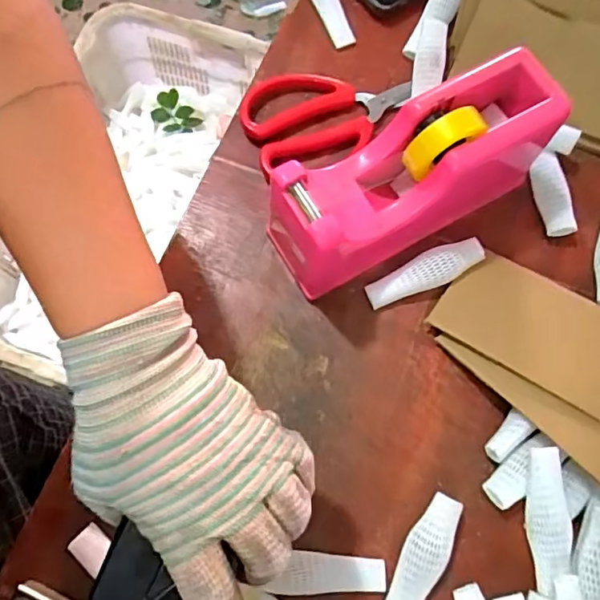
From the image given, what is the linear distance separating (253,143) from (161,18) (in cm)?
72.7

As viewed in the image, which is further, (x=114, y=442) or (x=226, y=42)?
(x=226, y=42)

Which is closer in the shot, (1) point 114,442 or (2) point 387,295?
(1) point 114,442

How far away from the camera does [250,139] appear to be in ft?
1.424

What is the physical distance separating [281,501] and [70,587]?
18.6 centimetres

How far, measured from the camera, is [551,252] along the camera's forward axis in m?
0.417

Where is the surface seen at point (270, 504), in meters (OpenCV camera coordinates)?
(-0.014, 0.094, 0.251)

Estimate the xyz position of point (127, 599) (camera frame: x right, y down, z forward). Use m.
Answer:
(-0.078, 0.134, 0.243)

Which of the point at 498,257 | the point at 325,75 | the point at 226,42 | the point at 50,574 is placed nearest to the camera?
the point at 50,574

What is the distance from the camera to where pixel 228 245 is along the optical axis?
41.5 centimetres

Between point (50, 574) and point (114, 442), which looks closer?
point (114, 442)

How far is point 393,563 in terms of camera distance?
351 millimetres

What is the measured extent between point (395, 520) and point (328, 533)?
4.6 cm

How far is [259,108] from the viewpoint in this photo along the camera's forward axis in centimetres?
44.8

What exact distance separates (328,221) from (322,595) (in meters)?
0.233

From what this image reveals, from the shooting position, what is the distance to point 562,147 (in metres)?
0.419

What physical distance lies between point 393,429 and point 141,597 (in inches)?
7.73

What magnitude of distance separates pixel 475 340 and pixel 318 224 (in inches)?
5.82

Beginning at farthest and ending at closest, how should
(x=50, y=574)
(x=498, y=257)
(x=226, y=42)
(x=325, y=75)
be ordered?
(x=226, y=42), (x=325, y=75), (x=498, y=257), (x=50, y=574)

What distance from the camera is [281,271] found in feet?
1.337

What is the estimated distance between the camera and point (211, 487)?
0.237m

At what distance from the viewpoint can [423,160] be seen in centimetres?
33.9

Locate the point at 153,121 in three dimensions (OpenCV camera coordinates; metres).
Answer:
(-0.295, -0.360, 1.093)
